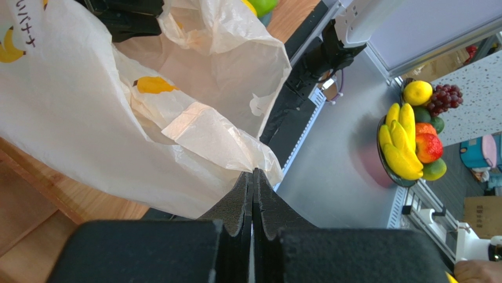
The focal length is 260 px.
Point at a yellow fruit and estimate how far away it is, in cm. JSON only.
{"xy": [417, 93], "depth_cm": 77.5}
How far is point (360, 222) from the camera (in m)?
0.60
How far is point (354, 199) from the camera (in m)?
0.61
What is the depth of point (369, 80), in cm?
76.6
